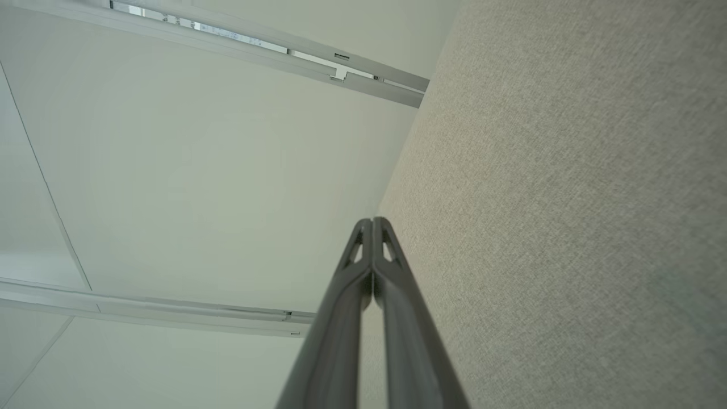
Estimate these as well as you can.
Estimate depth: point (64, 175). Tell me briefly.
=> 79.2 cm or so.
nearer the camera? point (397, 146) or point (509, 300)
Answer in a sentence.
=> I'd say point (509, 300).
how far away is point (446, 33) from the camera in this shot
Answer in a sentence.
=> It's about 63.2 cm away.
